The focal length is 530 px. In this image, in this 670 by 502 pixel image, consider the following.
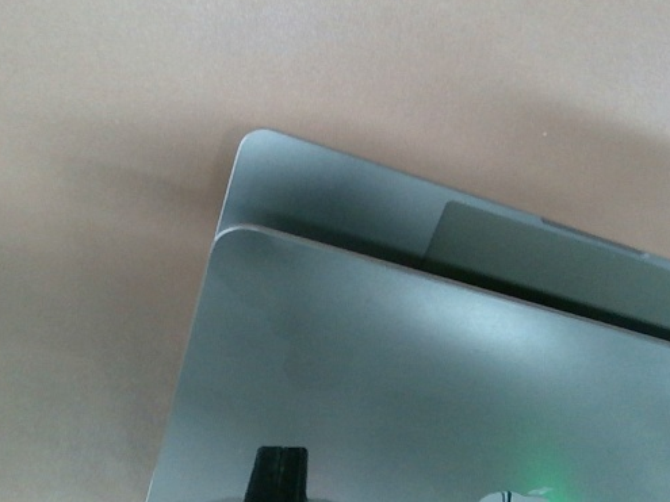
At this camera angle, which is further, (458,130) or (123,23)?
(458,130)

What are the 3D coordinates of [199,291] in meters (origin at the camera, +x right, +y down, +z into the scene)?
(-0.057, 0.017, 0.218)

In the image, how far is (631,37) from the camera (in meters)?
0.203

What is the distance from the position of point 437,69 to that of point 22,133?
15.5 cm

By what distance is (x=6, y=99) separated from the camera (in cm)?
18.5

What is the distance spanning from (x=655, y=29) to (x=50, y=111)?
0.225 m

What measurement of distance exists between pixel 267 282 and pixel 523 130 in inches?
4.58

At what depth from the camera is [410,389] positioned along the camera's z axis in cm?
22.2

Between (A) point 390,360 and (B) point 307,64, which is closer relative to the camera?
(B) point 307,64

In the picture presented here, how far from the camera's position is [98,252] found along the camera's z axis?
208 millimetres

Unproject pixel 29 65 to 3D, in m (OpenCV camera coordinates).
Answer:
(-0.107, -0.065, 0.182)

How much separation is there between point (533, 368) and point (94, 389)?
193 mm

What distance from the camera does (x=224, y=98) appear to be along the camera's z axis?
0.194m

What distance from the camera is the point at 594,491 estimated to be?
0.259 m

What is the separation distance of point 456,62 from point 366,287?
90mm

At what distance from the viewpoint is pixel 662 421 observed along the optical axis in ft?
0.781

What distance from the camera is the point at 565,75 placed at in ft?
0.674

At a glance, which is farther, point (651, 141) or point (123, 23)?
point (651, 141)

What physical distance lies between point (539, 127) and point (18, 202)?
8.06 inches

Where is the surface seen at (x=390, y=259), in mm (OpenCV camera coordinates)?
(23, 4, 219)

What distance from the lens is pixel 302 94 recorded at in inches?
7.74
